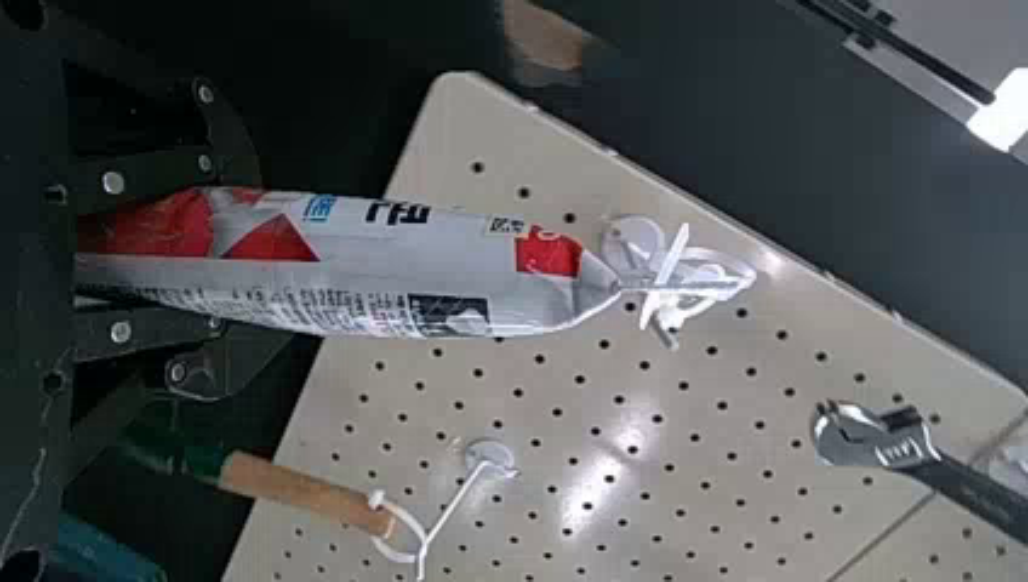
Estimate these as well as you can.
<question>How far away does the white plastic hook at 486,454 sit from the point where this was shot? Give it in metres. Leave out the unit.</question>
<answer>0.36</answer>
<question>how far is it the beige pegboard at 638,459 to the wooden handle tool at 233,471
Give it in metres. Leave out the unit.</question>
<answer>0.24</answer>
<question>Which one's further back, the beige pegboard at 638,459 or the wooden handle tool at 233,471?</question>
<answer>beige pegboard</answer>
